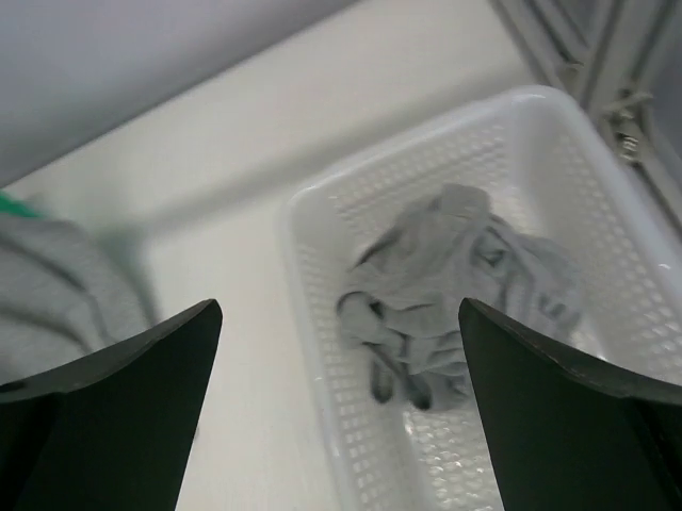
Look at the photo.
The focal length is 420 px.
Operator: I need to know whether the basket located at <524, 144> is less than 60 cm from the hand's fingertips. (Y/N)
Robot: Y
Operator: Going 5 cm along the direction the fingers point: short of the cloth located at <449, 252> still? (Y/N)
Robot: Y
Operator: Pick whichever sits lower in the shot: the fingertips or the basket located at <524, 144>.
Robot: In the shot, the fingertips appear lower than the basket located at <524, 144>.
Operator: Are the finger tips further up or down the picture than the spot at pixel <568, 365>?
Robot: The finger tips are further up in the picture.
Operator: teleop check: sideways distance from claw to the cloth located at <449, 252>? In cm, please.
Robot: Maybe 8 cm to the right.
